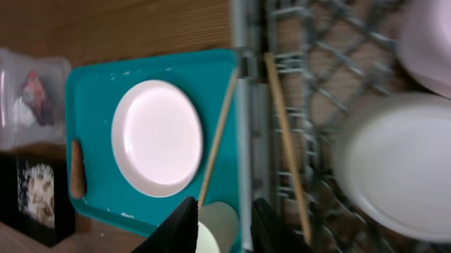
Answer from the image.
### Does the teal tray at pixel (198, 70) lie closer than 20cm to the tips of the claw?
No

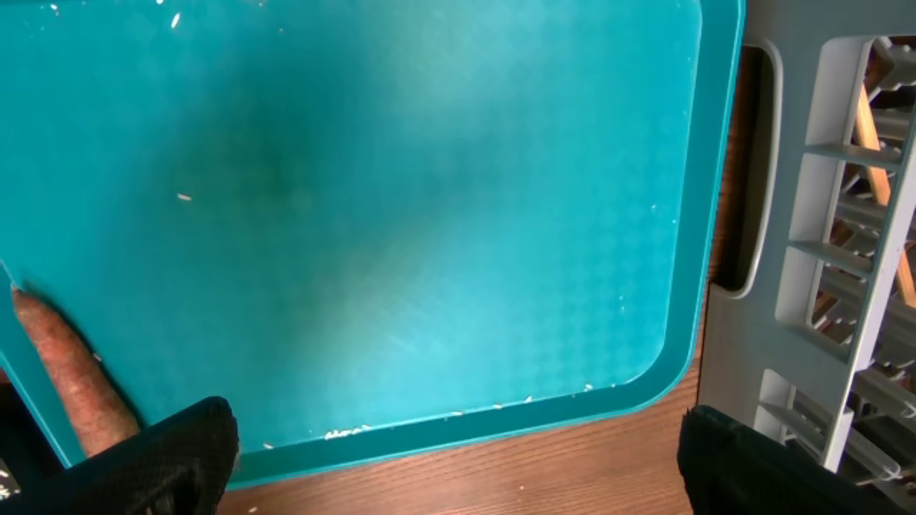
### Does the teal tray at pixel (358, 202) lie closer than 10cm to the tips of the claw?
No

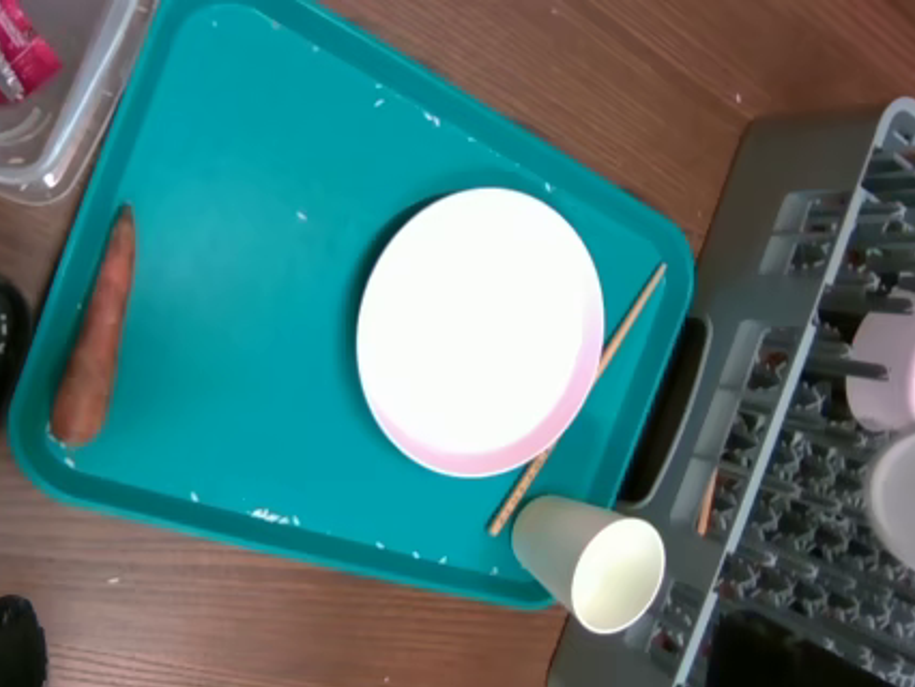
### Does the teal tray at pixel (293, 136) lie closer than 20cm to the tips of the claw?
No

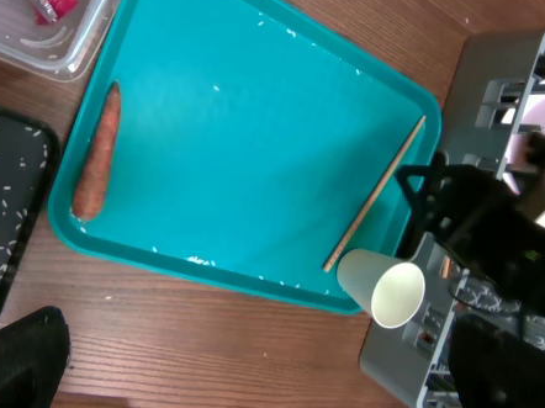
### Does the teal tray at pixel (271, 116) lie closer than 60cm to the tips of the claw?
Yes

